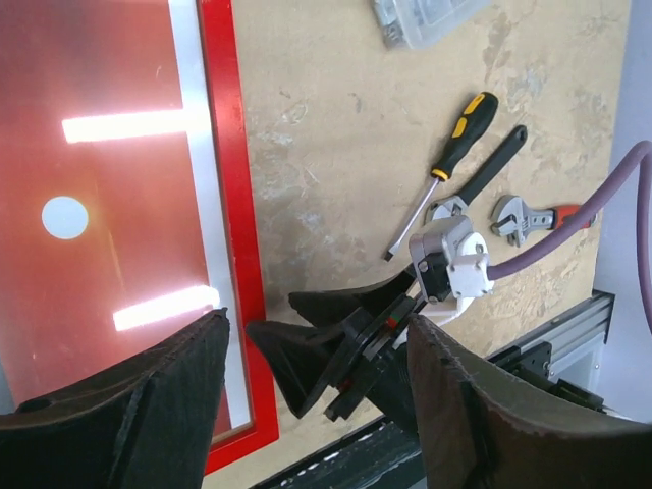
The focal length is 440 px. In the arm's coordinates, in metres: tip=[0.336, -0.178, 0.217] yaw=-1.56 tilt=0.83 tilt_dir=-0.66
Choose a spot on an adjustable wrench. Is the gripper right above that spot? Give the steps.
Adjustable wrench: at (520, 219)
Spot straight below the gripper: (168, 228)
Offset right in the image ≈ 0.402 m
Offset up in the image ≈ -0.026 m (as if seen from straight overhead; perspective puts the point's pixel above the landing spot)
Image right, in the arm's axes = (cos(yaw), sin(yaw)) = (cos(-1.56), sin(-1.56)) = (0.011, -1.000)
Image up, in the arm's axes = (-sin(yaw), cos(yaw)) = (1.000, 0.011)
Move = offset right * image right + offset up * image up = 0.402 * (0.011, -1.000) + (-0.026) * (1.000, 0.011) = (-0.022, -0.402) m
Goal = tip + move = (0.336, -0.178) + (-0.022, -0.402) = (0.314, -0.580) m
Distance to move = sqrt((-0.022)^2 + (-0.402)^2) = 0.403 m
Lined up (within 0.02 m)? 0.403 >= 0.02, so no
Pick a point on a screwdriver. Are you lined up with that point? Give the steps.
Screwdriver: at (477, 116)
Spot straight below the gripper: (168, 228)
Offset right in the image ≈ 0.291 m
Offset up in the image ≈ 0.088 m
Image right, in the arm's axes = (cos(yaw), sin(yaw)) = (cos(-1.56), sin(-1.56)) = (0.011, -1.000)
Image up, in the arm's axes = (-sin(yaw), cos(yaw)) = (1.000, 0.011)
Move = offset right * image right + offset up * image up = 0.291 * (0.011, -1.000) + 0.088 * (1.000, 0.011) = (0.091, -0.290) m
Goal = tip + move = (0.336, -0.178) + (0.091, -0.290) = (0.427, -0.468) m
Distance to move = sqrt(0.091^2 + (-0.290)^2) = 0.304 m
Lined up (within 0.02 m)? 0.304 >= 0.02, so no
